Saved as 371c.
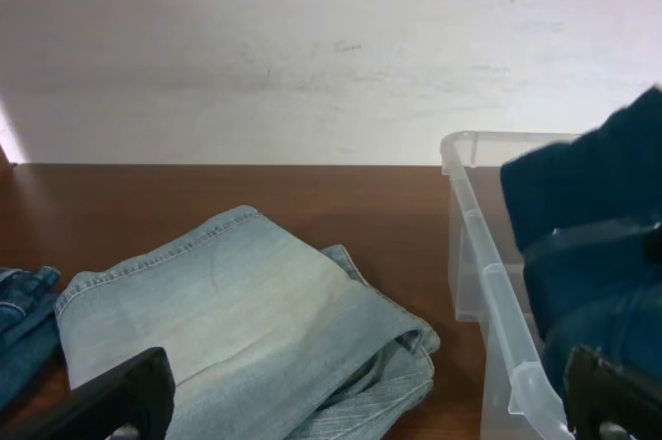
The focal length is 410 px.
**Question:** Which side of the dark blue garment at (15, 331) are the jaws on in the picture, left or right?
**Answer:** right

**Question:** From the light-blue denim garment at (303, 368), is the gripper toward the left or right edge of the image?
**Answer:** right

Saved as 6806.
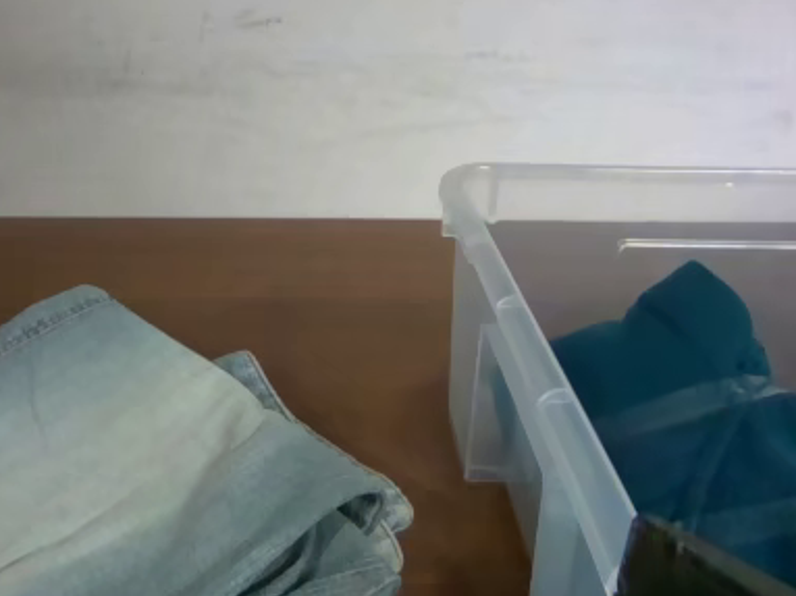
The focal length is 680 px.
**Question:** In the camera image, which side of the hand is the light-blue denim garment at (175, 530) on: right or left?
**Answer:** left

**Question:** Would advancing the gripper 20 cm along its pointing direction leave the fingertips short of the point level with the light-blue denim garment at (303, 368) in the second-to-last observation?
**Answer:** no

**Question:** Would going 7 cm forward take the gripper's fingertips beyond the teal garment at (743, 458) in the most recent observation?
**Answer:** no

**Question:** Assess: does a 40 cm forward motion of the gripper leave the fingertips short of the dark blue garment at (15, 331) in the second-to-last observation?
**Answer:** no

